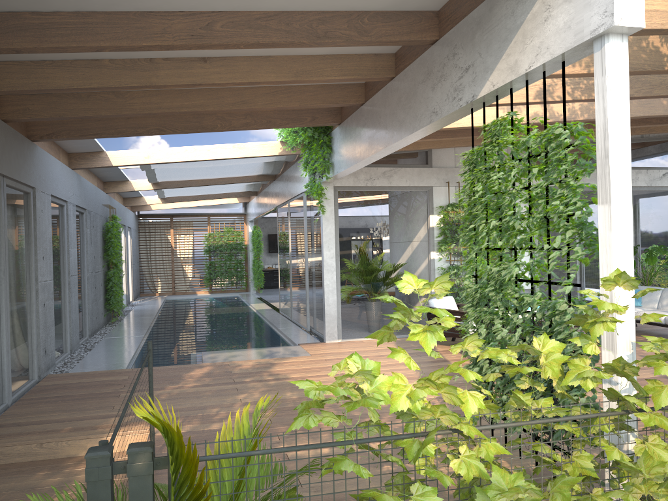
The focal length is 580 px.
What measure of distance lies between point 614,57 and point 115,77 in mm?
4387

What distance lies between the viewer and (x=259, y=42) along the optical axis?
15.6 ft

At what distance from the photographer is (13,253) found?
667 centimetres

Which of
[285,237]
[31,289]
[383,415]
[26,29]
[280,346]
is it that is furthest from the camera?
[285,237]

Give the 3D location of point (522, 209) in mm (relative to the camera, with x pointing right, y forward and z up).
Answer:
(1268, 3898, 279)

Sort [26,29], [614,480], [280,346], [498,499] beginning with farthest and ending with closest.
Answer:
[280,346] → [26,29] → [614,480] → [498,499]

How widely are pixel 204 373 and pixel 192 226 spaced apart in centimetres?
1555

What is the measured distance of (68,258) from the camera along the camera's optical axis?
940 cm

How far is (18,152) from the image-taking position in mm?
6723

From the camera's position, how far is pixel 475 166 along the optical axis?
15.5ft

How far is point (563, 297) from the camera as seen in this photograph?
144 inches

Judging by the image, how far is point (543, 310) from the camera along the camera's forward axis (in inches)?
147

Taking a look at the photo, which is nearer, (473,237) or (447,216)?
(473,237)

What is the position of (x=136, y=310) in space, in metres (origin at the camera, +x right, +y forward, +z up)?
(-5.56, 16.29, -1.70)

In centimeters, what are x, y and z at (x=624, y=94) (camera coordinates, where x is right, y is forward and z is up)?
(158, 314, 84)

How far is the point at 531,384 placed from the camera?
2748 mm

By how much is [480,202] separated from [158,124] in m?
5.01

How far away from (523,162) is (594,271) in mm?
8101

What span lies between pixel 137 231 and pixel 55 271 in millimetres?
13243

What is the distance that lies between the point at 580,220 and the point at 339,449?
8.22 feet

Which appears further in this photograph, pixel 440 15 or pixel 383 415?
pixel 383 415

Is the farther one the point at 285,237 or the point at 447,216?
the point at 285,237

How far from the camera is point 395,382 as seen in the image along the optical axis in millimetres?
2199
